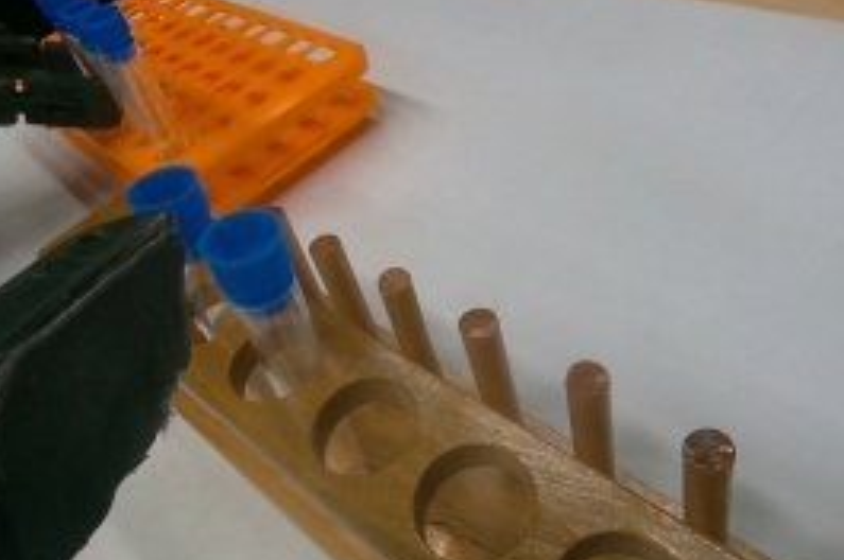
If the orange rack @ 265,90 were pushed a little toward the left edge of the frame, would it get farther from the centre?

Yes

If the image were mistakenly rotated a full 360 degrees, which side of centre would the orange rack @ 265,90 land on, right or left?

Left

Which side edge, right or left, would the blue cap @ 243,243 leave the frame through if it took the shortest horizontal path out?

Left

